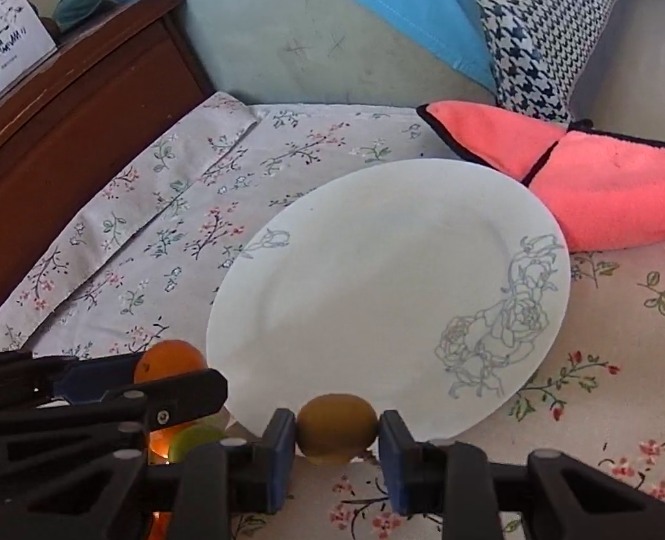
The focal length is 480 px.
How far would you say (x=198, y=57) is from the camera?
0.515 metres

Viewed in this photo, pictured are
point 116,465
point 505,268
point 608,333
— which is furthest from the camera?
point 505,268

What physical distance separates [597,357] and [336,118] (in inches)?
12.75

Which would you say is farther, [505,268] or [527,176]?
[527,176]

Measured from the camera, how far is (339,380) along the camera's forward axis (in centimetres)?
23.6

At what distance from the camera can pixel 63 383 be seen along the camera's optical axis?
176 mm

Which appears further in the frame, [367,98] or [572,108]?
[572,108]

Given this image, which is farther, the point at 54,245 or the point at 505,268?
the point at 54,245

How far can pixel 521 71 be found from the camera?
17.12 inches

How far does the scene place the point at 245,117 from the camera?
0.482 m

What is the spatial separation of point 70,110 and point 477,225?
0.380 metres

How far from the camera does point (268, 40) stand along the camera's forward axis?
445mm

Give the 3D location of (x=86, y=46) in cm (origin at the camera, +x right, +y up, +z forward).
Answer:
(-23.0, 21.5, 38.1)

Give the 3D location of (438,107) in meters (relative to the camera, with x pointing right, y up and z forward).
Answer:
(0.074, 0.115, 0.323)

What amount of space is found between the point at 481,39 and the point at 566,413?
301 mm

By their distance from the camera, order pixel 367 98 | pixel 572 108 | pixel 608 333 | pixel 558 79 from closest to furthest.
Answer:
pixel 608 333 < pixel 367 98 < pixel 558 79 < pixel 572 108

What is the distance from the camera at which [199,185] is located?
0.456m

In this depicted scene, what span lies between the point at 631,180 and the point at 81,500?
10.45 inches

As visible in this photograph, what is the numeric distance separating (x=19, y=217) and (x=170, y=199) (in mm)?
151

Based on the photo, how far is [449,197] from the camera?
29.1 cm

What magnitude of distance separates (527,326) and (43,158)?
1.385 feet

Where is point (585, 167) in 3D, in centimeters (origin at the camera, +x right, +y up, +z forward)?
(14.4, 6.1, 24.6)

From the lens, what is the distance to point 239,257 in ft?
1.043
